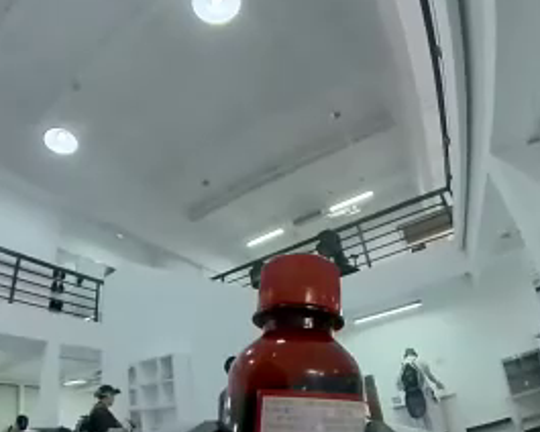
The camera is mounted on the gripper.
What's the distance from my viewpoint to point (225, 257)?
8.84 m
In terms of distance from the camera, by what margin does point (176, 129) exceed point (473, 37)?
4.13 m
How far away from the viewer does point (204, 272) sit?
8.73 m
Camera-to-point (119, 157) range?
5.65 m
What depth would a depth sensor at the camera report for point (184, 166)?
6.14 m
